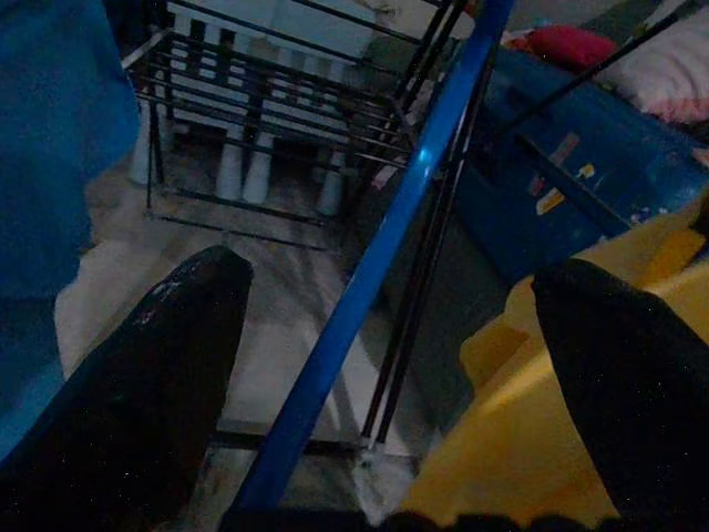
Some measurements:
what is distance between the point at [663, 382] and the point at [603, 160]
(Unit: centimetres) 57.4 centimeters
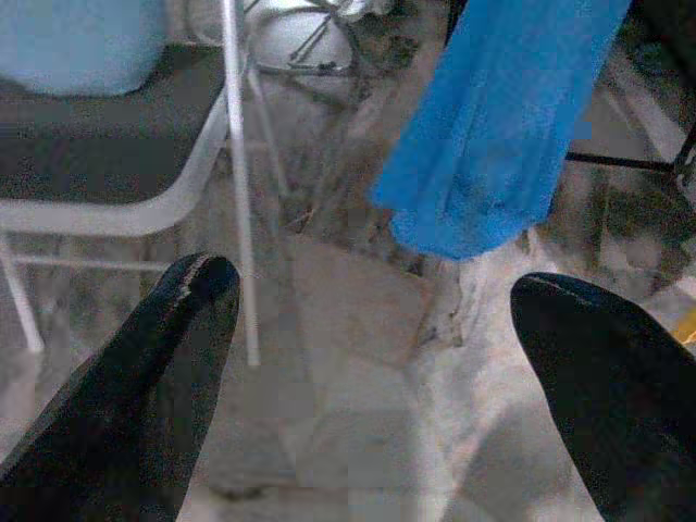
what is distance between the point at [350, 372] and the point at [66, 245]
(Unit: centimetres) 64.4 centimeters
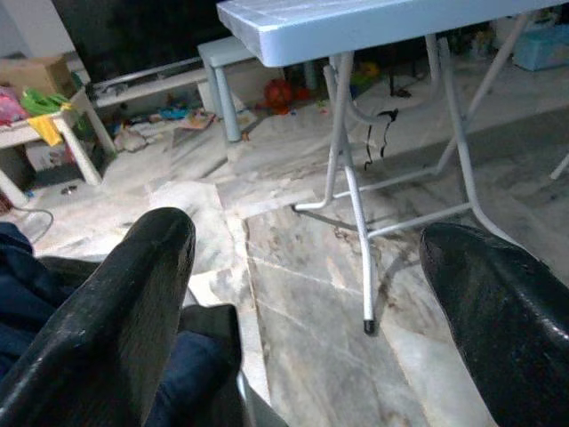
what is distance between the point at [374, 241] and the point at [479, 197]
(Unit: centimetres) 40.8 centimeters
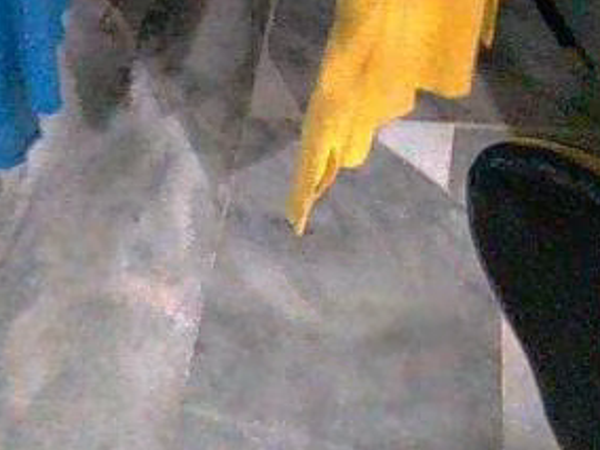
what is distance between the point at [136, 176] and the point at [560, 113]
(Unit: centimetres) 53.1 centimeters
